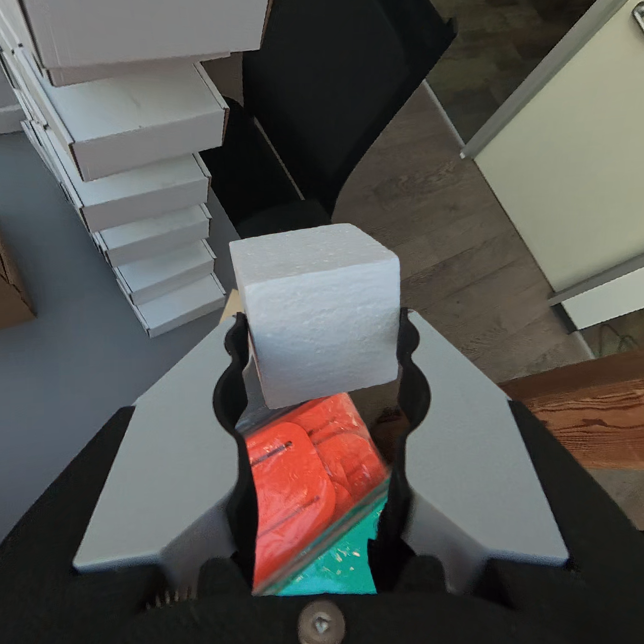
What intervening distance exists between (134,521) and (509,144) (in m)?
2.520

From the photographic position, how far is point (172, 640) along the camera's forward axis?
0.046 meters

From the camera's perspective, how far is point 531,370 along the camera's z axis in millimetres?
1987

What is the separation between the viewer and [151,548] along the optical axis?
0.199ft

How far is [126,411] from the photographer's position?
0.090 m

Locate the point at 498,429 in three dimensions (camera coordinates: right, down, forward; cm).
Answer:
(3.8, 2.3, 8.3)

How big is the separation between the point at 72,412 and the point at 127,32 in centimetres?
59.6

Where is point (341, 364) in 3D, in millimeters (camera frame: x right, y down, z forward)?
(7, 16, 137)

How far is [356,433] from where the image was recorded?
629 mm

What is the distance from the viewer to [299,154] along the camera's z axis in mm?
1089

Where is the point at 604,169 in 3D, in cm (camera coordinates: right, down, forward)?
(127.5, -67.4, 183.4)

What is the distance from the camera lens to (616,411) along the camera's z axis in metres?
0.706

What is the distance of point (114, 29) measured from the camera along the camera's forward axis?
26.4 cm

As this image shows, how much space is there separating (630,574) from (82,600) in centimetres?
8.0

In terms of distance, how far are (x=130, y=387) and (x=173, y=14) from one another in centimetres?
58.6

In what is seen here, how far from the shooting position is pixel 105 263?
0.762 m

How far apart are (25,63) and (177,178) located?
6.56 inches

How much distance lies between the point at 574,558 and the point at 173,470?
0.069m
